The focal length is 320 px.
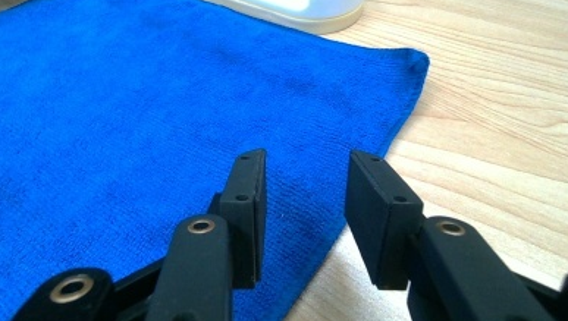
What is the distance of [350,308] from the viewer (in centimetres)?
11.6

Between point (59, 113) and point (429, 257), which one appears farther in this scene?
point (59, 113)

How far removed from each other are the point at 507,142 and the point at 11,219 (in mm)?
230

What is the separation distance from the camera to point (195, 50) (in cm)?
20.3

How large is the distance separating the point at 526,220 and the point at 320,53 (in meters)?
0.134

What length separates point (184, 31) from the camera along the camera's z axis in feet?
0.708

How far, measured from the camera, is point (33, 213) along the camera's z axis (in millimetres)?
139

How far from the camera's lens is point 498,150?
151 mm

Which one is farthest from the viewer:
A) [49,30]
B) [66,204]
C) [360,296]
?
[49,30]

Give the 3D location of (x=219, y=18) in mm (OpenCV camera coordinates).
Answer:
(-45, -99, 223)

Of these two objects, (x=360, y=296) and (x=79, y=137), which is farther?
(x=79, y=137)

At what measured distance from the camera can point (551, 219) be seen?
0.130 meters

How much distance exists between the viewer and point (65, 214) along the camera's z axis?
138mm

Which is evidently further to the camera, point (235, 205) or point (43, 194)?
point (43, 194)

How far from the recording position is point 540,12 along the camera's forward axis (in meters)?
0.216

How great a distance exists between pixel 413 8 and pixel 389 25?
0.030m

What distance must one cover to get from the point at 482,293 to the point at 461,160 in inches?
4.32

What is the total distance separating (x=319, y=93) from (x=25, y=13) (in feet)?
0.772

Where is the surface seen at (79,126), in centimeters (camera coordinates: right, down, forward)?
(-10.9, -1.8, 16.9)

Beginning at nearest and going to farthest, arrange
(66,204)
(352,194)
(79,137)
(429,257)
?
1. (429,257)
2. (352,194)
3. (66,204)
4. (79,137)

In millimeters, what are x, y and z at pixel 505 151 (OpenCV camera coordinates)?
(104, -4, 150)

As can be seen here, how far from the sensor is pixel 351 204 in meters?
0.098

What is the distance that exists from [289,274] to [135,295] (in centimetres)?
6.8
